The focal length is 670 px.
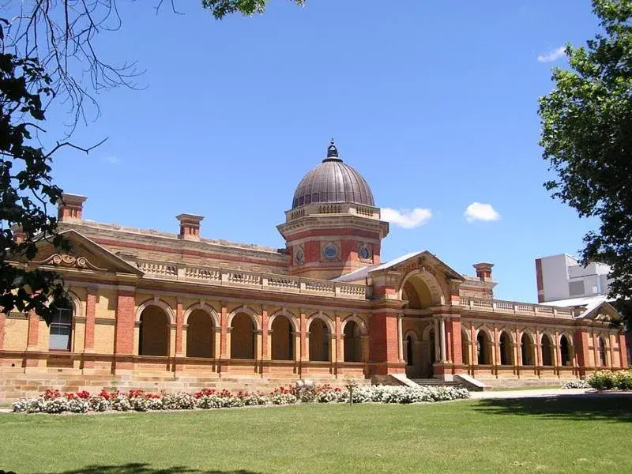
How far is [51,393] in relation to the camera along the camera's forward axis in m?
25.4

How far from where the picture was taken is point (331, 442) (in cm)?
1513

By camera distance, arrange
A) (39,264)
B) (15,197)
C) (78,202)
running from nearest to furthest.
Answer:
(15,197) < (39,264) < (78,202)

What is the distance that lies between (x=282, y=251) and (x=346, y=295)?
37.2ft

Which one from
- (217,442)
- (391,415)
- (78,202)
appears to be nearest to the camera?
(217,442)

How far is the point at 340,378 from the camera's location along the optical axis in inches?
1496

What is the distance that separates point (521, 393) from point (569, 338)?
20008 millimetres

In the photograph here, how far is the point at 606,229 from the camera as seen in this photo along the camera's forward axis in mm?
24422

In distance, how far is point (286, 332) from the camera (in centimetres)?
3975

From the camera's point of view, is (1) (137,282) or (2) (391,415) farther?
(1) (137,282)

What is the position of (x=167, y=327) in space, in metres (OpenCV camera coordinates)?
(-7.57, 4.62, 34.22)

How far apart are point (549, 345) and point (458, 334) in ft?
42.8

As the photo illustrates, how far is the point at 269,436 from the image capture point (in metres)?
16.5

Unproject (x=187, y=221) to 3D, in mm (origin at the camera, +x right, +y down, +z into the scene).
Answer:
(-8769, -1052, 45750)

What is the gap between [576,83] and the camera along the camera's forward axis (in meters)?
25.6

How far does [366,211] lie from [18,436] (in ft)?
113

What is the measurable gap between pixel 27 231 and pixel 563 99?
79.2ft

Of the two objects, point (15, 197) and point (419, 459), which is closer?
point (15, 197)

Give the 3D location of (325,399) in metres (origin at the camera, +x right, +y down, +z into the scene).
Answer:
(0.42, 7.43, 30.66)

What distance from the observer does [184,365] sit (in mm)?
32594

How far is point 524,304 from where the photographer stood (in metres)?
50.2

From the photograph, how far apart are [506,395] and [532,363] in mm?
18262

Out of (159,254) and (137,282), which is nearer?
(137,282)
